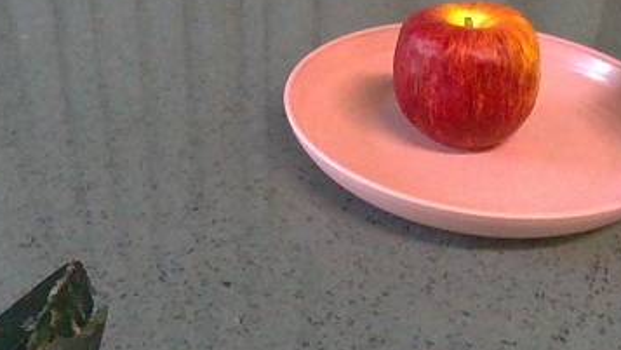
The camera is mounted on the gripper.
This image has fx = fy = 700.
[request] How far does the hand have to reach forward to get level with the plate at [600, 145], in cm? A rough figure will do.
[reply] around 22 centimetres
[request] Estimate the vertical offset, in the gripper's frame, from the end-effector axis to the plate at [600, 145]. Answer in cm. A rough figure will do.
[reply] 11 centimetres down
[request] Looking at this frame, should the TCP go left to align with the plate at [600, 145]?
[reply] no
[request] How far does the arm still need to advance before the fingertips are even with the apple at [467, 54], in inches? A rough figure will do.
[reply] around 8 inches
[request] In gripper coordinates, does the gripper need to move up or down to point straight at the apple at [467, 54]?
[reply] down
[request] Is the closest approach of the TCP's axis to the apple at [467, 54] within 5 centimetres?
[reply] no
